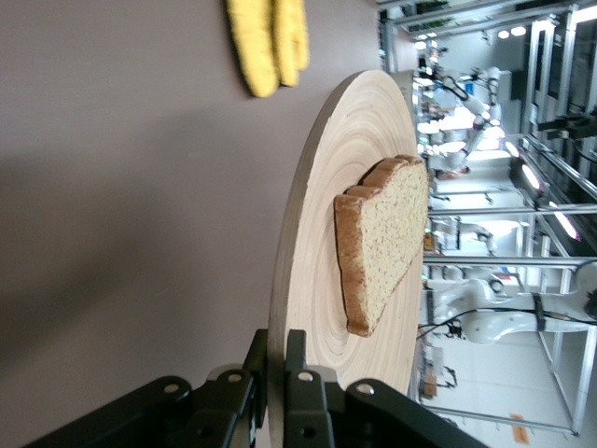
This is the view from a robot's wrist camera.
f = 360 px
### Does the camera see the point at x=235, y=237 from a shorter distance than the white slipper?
I don't see any white slipper in this image.

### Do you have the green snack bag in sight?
no

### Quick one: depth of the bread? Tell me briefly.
Roughly 26.9 cm from the viewpoint.

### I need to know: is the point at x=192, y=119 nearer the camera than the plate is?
no

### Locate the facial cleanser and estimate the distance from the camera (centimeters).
I don't see the facial cleanser anywhere in the frame.

